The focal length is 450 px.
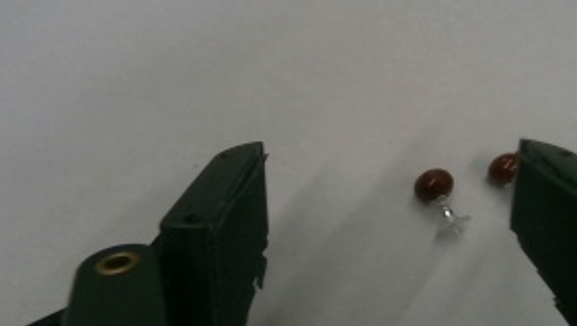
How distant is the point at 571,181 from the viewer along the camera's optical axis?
0.239 feet

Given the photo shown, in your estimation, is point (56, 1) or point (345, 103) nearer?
point (345, 103)

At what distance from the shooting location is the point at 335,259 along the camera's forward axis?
4.66 inches

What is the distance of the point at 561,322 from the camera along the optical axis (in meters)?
0.108

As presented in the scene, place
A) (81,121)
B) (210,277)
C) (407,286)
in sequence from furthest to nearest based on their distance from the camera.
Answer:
(81,121), (407,286), (210,277)

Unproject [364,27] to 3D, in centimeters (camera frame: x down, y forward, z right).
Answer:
(-4.9, 15.6, 2.8)

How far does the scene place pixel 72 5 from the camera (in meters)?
0.163

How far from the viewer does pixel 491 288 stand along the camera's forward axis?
113 mm

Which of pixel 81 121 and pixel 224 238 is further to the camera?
pixel 81 121

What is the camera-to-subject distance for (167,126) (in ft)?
0.456

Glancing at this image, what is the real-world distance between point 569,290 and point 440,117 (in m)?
0.075

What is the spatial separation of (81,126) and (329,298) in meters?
0.089

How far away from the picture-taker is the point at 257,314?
113 millimetres

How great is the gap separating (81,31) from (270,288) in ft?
0.355

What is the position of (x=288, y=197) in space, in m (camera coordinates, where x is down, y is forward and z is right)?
(0.010, 0.127, 0.000)

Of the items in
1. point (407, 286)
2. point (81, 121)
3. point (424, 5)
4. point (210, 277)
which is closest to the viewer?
point (210, 277)

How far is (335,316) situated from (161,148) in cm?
6.9

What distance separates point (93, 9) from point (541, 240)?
0.158 m

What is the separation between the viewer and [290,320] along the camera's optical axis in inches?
4.39

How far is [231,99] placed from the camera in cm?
14.3

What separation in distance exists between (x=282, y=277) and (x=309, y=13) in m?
0.095

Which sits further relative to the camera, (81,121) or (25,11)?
(25,11)

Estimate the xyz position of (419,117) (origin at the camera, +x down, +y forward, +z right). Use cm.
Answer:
(-1.4, 13.8, 4.2)
